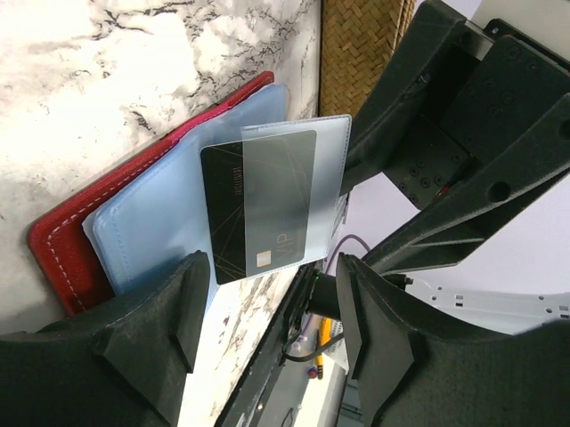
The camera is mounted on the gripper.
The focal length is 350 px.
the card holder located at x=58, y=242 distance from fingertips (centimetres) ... 8.0
